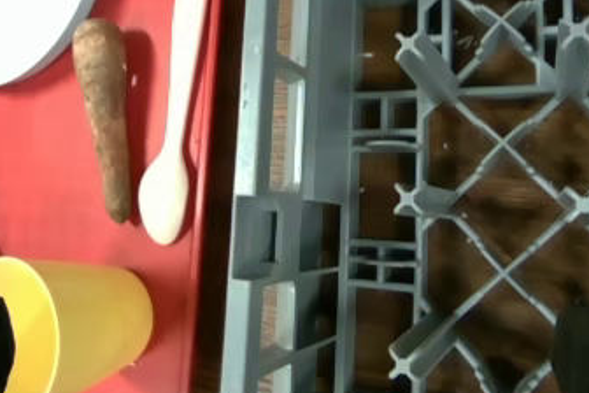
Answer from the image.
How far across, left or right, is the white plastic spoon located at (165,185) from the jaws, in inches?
left: 2.7in
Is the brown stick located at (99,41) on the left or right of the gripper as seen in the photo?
left
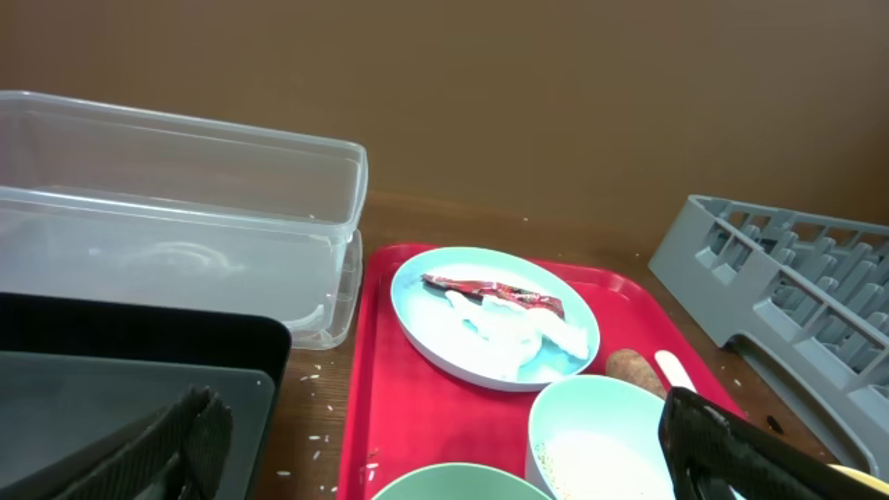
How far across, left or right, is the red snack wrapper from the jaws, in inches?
right: 3.2in
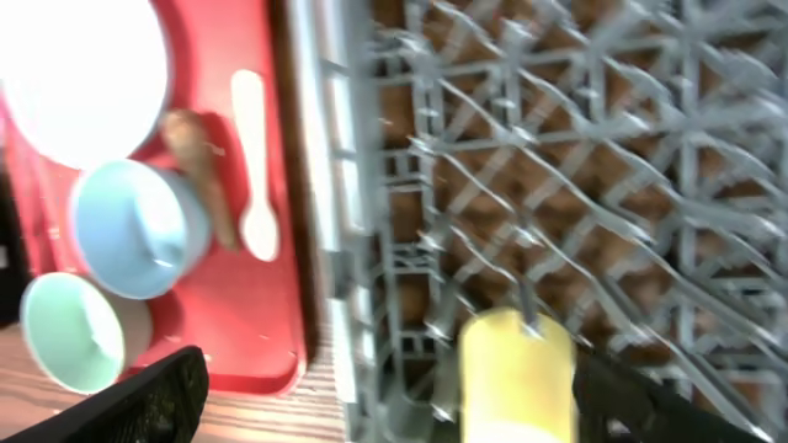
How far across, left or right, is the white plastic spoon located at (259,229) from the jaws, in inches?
left: 4.5in
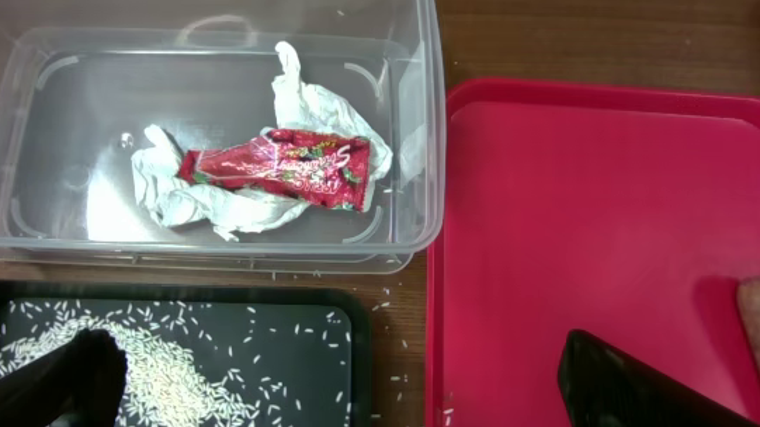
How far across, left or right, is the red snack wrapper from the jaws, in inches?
left: 1.0in
